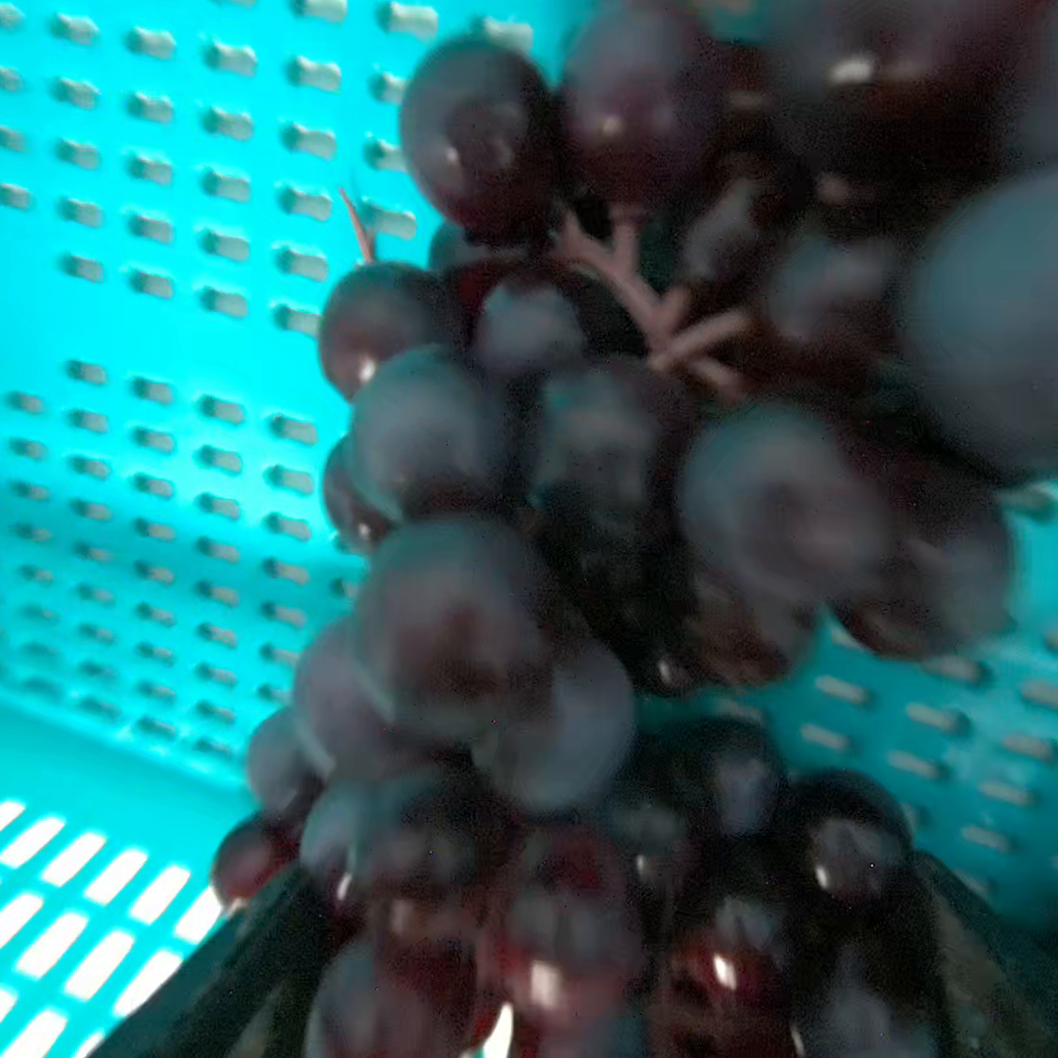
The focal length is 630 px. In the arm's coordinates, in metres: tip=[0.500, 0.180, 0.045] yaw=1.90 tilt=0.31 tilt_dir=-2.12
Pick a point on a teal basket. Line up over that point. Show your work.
Teal basket: at (22, 153)
Spot straight below the gripper: (587, 877)
Offset right in the picture: about -0.110 m
Offset up in the picture: about 0.104 m
Picture right, in the arm's axes = (cos(yaw), sin(yaw)) = (cos(1.90), sin(1.90)) = (-0.323, 0.946)
Picture up, in the arm's axes = (-sin(yaw), cos(yaw)) = (-0.946, -0.323)
Move = offset right * picture right + offset up * picture up = -0.110 * (-0.323, 0.946) + 0.104 * (-0.946, -0.323) = (-0.063, -0.138) m
Goal = tip + move = (0.500, 0.180) + (-0.063, -0.138) = (0.437, 0.042) m
Length of the move = sqrt((-0.063)^2 + (-0.138)^2) = 0.152 m
Lined up before the move (within 0.02 m)? 0.152 >= 0.02, so no
